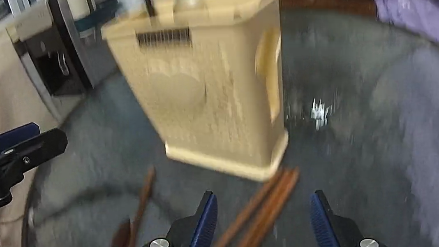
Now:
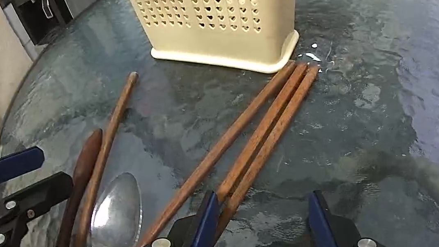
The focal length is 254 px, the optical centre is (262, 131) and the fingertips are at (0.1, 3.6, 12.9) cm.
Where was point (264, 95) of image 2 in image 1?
[257, 201]
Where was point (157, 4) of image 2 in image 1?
[166, 117]
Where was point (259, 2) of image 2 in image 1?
[248, 127]
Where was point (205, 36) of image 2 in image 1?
[208, 146]
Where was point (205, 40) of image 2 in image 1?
[208, 149]
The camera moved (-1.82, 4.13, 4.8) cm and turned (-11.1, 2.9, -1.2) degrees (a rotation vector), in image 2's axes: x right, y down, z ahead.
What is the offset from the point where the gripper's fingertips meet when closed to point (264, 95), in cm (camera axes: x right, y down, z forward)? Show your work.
Match in image 1: (257, 201)
Lens distortion: small
Corrected for the turn = (257, 201) rotated by (11.1, -2.9, 1.2) degrees = (244, 150)
Parallax in y = 150 - 95 = 55 px
Pixels from centre = 150 - 131 = 19 px
Depth = (focal length * move down - pixels from centre * move ahead) / parallax = (254 * 4.13 - 19 * 4.8) / 55 = (1049.02 - 91.2) / 55 = 957.82 / 55 = 17.4 cm
Right of the camera = (x - centre x) * depth / focal length = (264 - 262) * 17.4 / 254 = 0.1 cm
Down from the camera = (y - centre y) * depth / focal length = (95 - 131) * 17.4 / 254 = -2.5 cm
Offset = (right, down, depth) - fingertips = (0.1, -2.5, 17.4) - (0.1, 3.6, 12.9) = (0.0, -6.1, 4.5) cm
Would the fingertips close on that exact spot? no
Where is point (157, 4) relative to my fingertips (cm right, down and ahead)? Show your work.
Match in image 1: (166, 117)
Lens distortion: too large to triangulate
Depth: about 17.0 cm
Right of the camera: about -8.3 cm
Down from the camera: about -10.0 cm
Offset = (right, down, depth) - fingertips = (-8.3, -10.0, 17.0) - (0.1, 3.6, 12.9) = (-8.4, -13.6, 4.1) cm
Would the fingertips close on that exact spot? no
